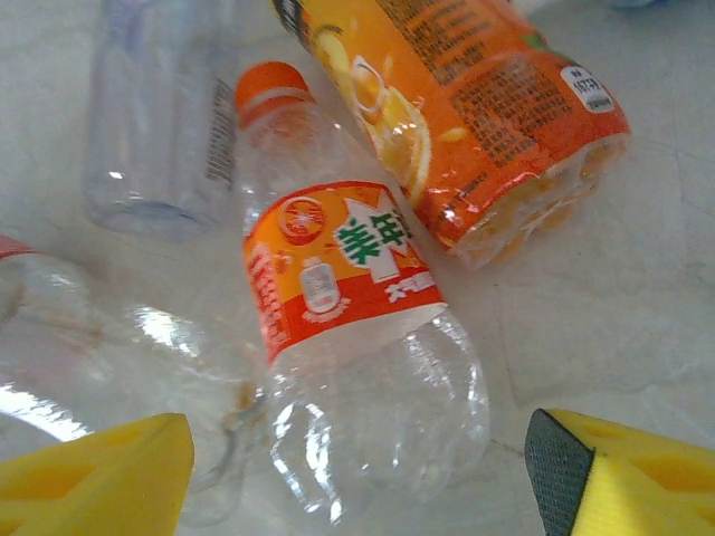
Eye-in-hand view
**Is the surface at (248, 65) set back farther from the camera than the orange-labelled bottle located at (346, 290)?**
yep

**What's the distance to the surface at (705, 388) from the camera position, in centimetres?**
Depth: 13.6 centimetres.

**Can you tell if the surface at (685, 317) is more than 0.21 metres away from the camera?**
nope

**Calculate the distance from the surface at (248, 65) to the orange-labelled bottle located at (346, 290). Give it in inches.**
Looks like 5.7 inches.

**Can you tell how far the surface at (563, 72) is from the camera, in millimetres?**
The depth is 108 millimetres.

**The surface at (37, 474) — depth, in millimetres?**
It's 68 millimetres away.

